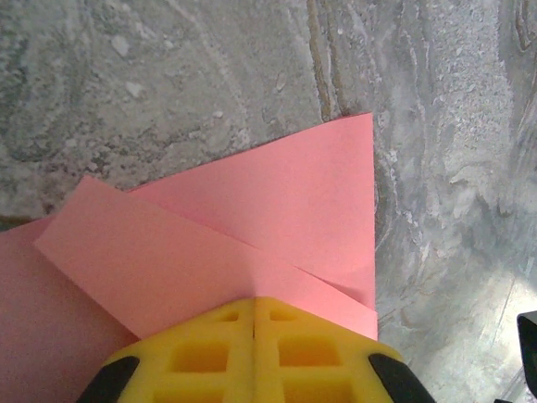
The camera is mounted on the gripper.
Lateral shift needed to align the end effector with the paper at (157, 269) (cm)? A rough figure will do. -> left: 2
